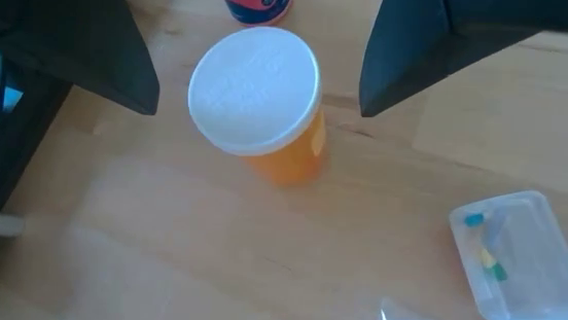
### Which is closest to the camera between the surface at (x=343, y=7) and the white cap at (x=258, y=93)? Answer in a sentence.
The nearer to the camera, of the surface at (x=343, y=7) and the white cap at (x=258, y=93), is the white cap at (x=258, y=93).

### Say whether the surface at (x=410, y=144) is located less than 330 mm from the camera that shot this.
yes

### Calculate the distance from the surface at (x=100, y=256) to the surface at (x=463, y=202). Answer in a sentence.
The direct distance between the surface at (x=100, y=256) and the surface at (x=463, y=202) works out to 174 mm.

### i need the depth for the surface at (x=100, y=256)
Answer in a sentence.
Along the camera's viewing axis, the surface at (x=100, y=256) is 168 mm out.

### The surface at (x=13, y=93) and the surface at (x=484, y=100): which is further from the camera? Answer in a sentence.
As for the surface at (x=13, y=93) and the surface at (x=484, y=100), the farther away is the surface at (x=13, y=93).

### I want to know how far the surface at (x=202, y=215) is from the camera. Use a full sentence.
The distance between the camera and the surface at (x=202, y=215) comes out to 165 mm.

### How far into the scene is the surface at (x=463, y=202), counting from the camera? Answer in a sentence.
From the lens, the surface at (x=463, y=202) is about 144 mm away.

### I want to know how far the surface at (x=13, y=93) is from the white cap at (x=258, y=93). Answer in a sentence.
Taking depth into account, the surface at (x=13, y=93) and the white cap at (x=258, y=93) are 162 mm apart.

